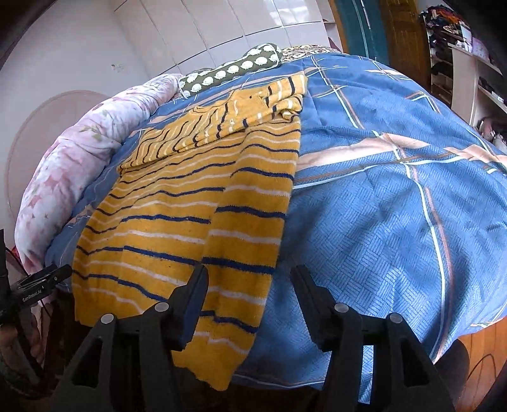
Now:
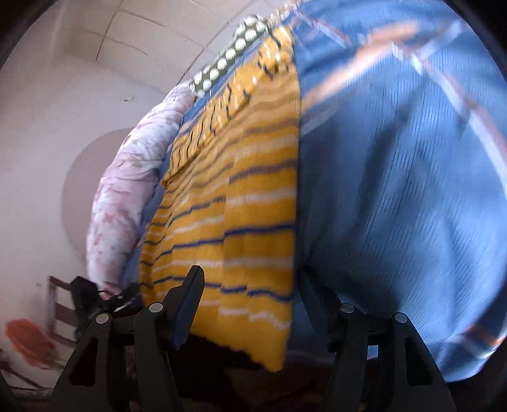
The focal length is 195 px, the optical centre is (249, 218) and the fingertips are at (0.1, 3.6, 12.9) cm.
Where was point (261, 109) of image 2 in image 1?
[260, 147]
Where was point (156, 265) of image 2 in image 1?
[95, 257]
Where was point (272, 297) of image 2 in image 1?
[238, 326]
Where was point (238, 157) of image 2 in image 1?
[230, 188]
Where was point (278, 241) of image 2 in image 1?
[255, 280]
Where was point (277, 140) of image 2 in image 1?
[272, 188]
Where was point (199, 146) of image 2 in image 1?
[174, 150]
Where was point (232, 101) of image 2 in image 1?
[226, 122]
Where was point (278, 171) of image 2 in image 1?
[268, 218]
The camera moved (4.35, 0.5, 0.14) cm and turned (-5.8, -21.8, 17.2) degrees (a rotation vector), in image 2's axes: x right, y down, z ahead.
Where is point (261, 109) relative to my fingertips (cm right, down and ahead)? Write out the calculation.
Match in image 1: (260, 147)
Lens distortion: noticeable, but triangulation still works here
Without the rotation = (260, 147) rotated by (5.8, 21.8, -17.2) degrees = (312, 105)
Disparity in x = 312 - 261 = 51 px
Pixels from centre = 312 - 249 = 63 px
Depth = (focal length × move right - pixels from centre × move ahead) / disparity = (195 × 4.35 - 63 × 0.14) / 51 = (848.25 - 8.82) / 51 = 839.43 / 51 = 16.5 cm
Right of the camera ≈ 1.1 cm
Down from the camera ≈ -10.4 cm
From the fingertips = (right, down, depth) - fingertips = (1.1, -10.4, 16.5) - (0.1, 3.6, 12.9) = (1.0, -14.0, 3.6) cm
Is that point where the fingertips would close? no
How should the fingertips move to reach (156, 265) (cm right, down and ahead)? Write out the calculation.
Match in image 1: (95, 257)
Lens distortion: too large to triangulate
Depth ≈ 28.0 cm
Right of the camera ≈ -15.0 cm
Down from the camera ≈ 7.6 cm
From the fingertips = (right, down, depth) - fingertips = (-15.0, 7.6, 28.0) - (0.1, 3.6, 12.9) = (-15.1, 4.0, 15.1) cm
Is that point where the fingertips would close? no
